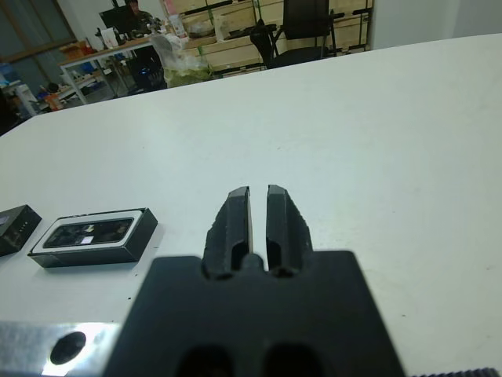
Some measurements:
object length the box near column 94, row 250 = 0.112 metres
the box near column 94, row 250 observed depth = 0.201 metres
